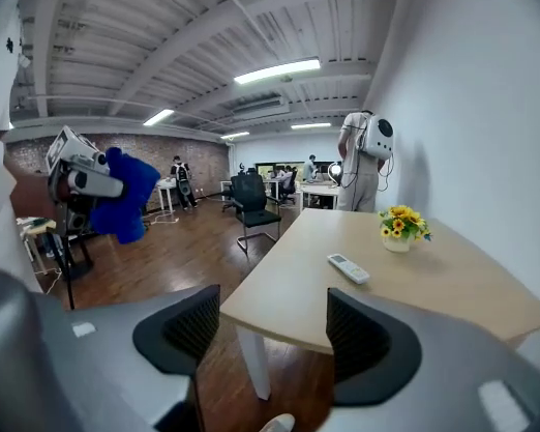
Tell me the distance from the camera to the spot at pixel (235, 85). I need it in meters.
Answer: 2.66
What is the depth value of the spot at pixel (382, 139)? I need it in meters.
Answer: 1.07
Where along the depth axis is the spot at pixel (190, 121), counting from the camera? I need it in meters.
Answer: 4.20
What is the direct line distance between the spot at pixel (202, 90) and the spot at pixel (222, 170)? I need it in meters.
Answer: 3.66
